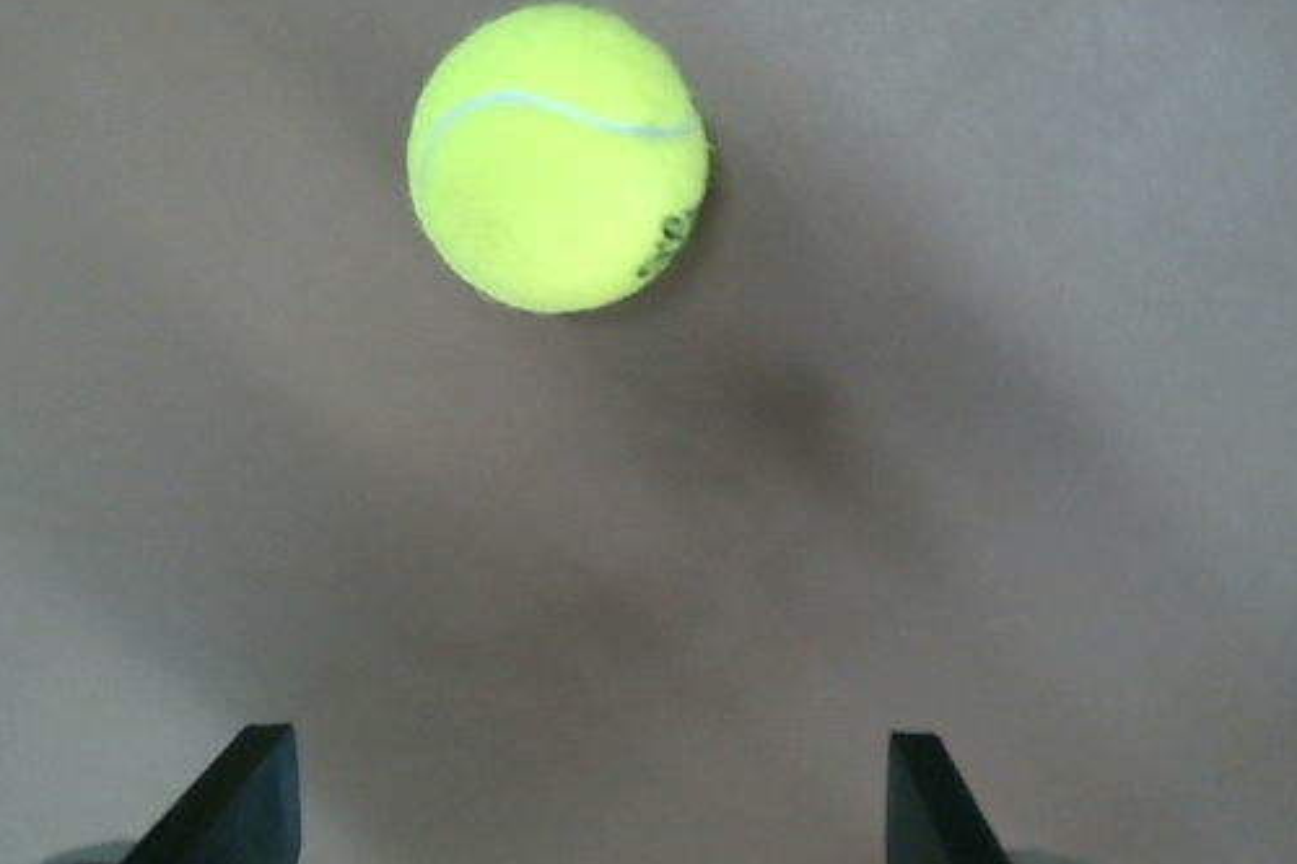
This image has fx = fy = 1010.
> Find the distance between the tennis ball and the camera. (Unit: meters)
I'd say 0.199 metres.
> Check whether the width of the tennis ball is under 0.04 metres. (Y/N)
N.
